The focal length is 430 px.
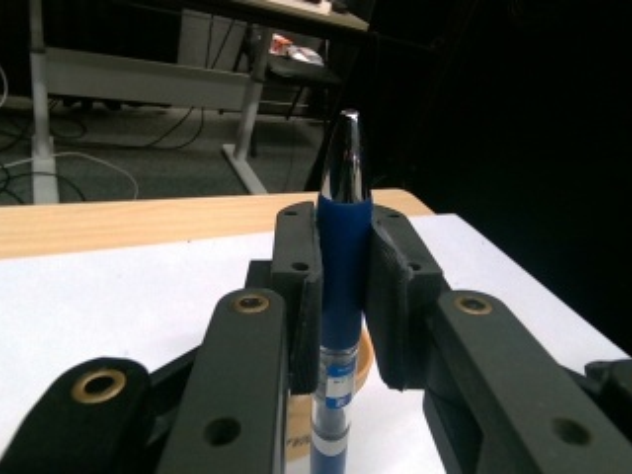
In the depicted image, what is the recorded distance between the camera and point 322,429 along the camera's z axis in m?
0.141

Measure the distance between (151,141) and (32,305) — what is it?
166.7 cm

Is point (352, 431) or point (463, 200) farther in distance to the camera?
point (463, 200)

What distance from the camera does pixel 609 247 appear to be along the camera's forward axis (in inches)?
39.47

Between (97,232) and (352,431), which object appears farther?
(97,232)

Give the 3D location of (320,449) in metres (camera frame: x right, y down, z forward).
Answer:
(0.002, 0.074, 0.148)

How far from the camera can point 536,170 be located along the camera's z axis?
114.6cm

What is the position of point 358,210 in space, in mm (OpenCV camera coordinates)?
(10, -6, 98)

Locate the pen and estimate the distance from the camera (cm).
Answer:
(340, 287), 10.5 cm

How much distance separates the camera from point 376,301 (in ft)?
0.316

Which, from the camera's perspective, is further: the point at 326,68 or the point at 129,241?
the point at 326,68

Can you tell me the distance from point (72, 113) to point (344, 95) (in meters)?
1.208

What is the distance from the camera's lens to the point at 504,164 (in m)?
1.223

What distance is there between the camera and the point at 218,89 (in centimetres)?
165.3

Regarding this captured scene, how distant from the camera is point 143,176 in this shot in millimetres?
1584

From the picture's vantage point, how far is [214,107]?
5.576 ft

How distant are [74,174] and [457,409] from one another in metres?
1.654

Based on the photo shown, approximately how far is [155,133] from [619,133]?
5.499 feet
